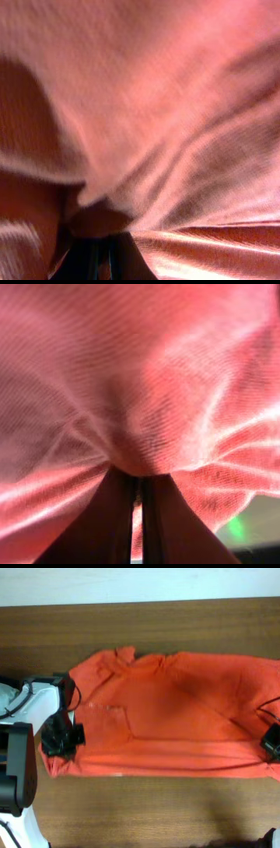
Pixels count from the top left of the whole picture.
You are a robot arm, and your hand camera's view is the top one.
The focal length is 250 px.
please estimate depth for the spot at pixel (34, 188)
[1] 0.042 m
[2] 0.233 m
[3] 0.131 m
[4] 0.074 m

[4]

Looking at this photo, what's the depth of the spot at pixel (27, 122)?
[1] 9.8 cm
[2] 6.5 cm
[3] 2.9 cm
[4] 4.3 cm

[2]

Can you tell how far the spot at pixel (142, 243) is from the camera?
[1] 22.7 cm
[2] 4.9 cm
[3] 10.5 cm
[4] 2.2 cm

[3]

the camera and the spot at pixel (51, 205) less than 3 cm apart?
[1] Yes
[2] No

[2]

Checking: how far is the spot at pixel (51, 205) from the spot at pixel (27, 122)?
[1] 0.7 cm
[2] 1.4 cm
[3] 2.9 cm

[3]

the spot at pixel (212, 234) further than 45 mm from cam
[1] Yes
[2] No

[1]

